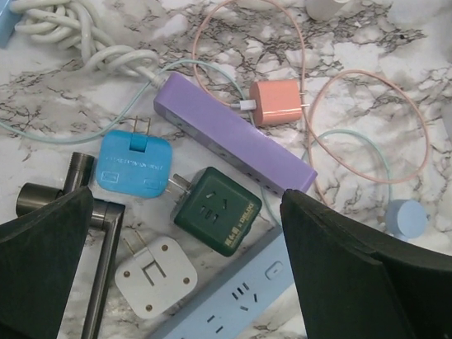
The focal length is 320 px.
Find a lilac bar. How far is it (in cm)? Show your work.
Pixel: (191, 110)
Opposite edges: (161, 88), (306, 190)
Span in pixels = sqrt((306 - 161)^2 + (190 - 88)^2) = 177 px
True span ≈ 15.4 cm
Depth = focal length * true span / span in pixels = 320 * 15.4 / 177 = 27.8 cm
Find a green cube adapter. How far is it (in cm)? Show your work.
Pixel: (217, 210)
Opposite edges: (191, 233), (228, 177)
Span in pixels = sqrt((228 - 191)^2 + (233 - 177)^2) = 67 px
True span ≈ 5.5 cm
Depth = focal length * true span / span in pixels = 320 * 5.5 / 67 = 26.3 cm
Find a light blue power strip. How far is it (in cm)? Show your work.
Pixel: (241, 293)
Opposite edges: (208, 284), (246, 326)
Span in pixels = sqrt((246 - 208)^2 + (326 - 284)^2) = 57 px
True span ≈ 4.9 cm
Depth = focal length * true span / span in pixels = 320 * 4.9 / 57 = 27.5 cm
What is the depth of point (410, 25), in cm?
38.2
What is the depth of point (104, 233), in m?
0.30
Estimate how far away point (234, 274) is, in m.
0.29
